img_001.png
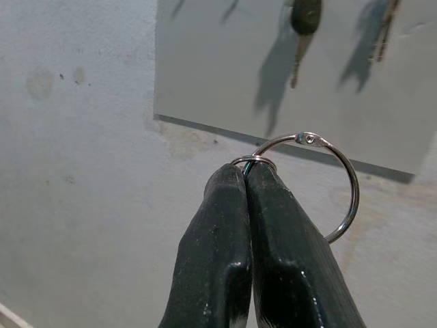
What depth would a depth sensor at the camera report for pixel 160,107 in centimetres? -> It's roughly 36.0cm from the lens.
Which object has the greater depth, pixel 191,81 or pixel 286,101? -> Pixel 191,81 is further away.
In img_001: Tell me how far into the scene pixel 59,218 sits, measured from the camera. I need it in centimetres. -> Roughly 54.6cm.
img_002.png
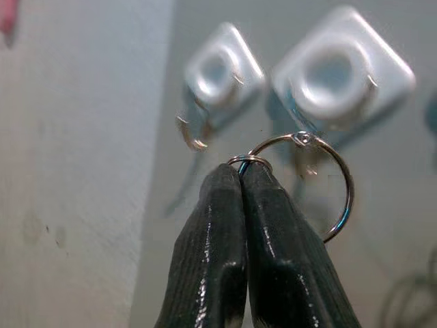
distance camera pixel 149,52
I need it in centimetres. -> It's about 22.3cm away.
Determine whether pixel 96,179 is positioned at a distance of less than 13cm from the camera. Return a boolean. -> False
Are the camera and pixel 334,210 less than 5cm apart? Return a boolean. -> False
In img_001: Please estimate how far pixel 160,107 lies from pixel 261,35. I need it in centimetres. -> Just about 15.8cm.
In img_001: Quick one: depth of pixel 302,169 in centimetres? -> Maybe 29.3cm.
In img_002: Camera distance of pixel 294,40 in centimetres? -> The depth is 13.1cm.
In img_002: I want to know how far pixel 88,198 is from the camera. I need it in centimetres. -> Roughly 28.9cm from the viewpoint.
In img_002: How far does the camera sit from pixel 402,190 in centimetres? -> It's roughly 10.1cm from the lens.
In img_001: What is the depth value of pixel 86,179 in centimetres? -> The depth is 47.2cm.
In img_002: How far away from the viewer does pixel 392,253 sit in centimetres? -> About 10.3cm.
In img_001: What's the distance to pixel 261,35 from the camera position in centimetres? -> That's 27.3cm.
